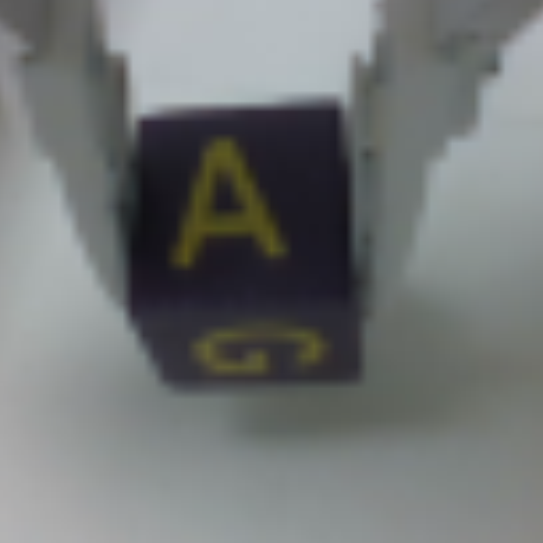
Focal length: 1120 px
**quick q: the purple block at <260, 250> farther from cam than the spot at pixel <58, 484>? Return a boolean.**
False

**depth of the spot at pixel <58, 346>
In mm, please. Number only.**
237

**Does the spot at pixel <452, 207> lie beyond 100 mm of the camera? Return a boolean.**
True

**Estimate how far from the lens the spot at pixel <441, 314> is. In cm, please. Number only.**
22.1

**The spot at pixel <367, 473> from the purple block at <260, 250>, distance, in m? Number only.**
0.055

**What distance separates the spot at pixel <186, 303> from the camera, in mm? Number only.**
176

